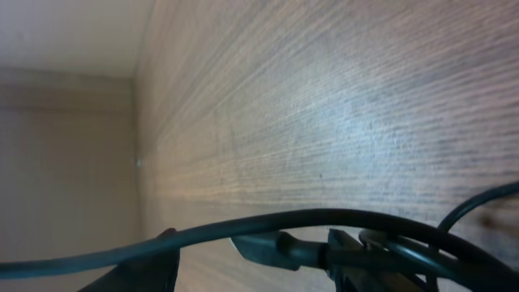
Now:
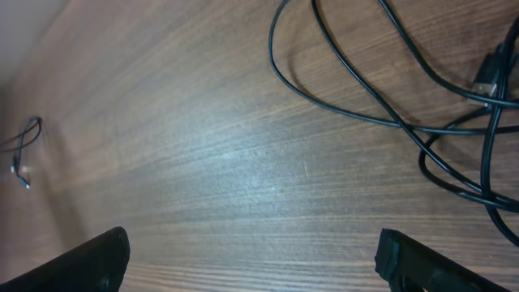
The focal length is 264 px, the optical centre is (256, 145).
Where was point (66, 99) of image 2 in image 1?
[174, 89]
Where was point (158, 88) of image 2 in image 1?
[301, 68]
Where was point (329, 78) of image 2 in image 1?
out of view
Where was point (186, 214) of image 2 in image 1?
out of view
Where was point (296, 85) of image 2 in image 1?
out of view
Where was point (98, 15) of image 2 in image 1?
out of view
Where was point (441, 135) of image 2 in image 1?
out of view
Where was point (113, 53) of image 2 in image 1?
[220, 17]
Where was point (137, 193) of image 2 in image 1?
hidden
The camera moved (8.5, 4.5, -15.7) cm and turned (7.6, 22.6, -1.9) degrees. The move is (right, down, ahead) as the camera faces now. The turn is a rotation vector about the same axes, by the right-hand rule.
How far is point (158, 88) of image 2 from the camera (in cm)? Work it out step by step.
Match in image 1: (301, 68)
Lens distortion: small
Without the rotation = (301, 68) rotated by (-7.6, -22.6, 1.9) degrees = (197, 104)
Disparity in x = 197 - 158 = 39 px
Pixels from centre = 197 - 256 = -59 px
Depth = (focal length × move right - pixels from centre × move ahead) / disparity = (264 × 8.5 - (-59) × (-15.7)) / 39 = (2244 - 926.3) / 39 = 1317.7 / 39 = 33.8 cm
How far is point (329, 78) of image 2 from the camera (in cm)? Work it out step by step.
Match in image 1: out of view, so can't triangulate
Depth by eye ≈ 20.6 cm
